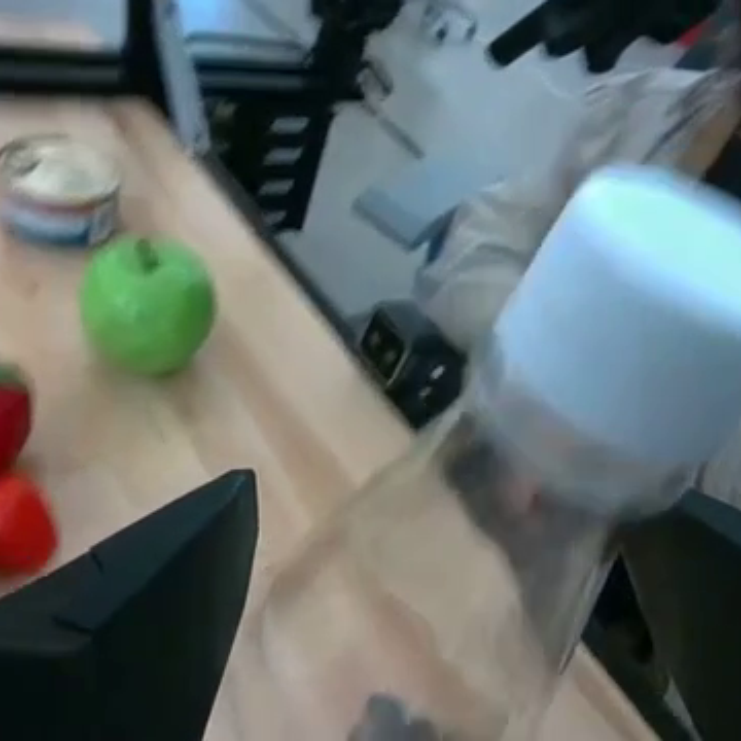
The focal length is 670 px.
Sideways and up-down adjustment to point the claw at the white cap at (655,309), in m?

0.018 meters to the right; 0.038 meters up

